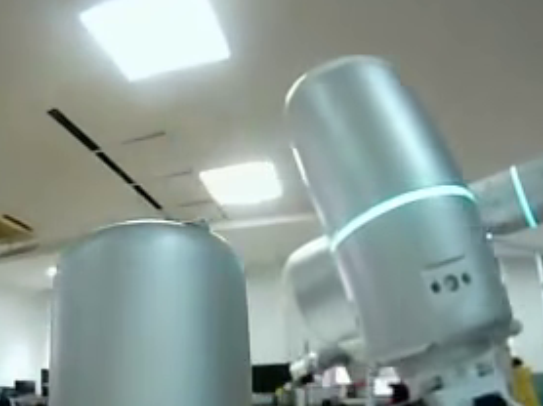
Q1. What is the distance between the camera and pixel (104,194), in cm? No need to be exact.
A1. 349 cm.

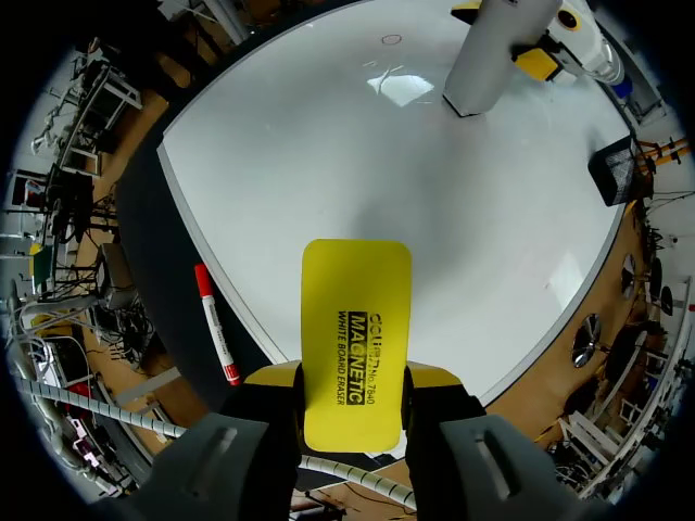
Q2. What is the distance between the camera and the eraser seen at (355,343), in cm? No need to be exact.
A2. 9 cm.

